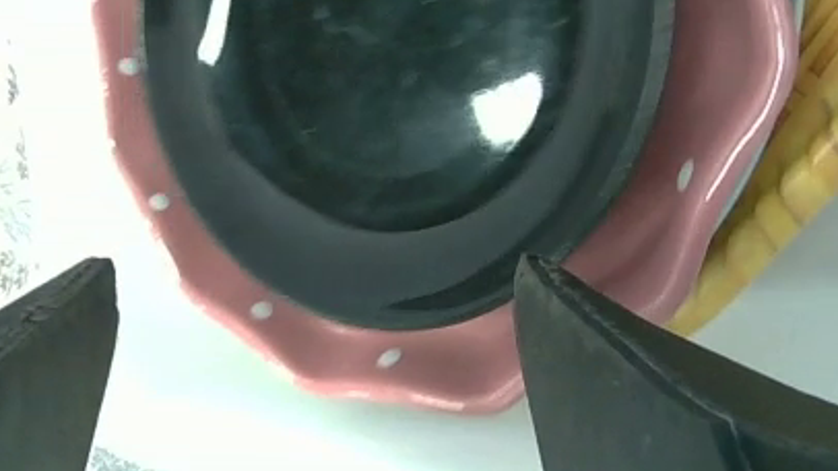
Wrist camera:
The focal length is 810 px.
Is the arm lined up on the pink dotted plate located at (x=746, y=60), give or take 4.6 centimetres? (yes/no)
No

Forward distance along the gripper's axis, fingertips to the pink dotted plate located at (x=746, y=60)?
36 millimetres

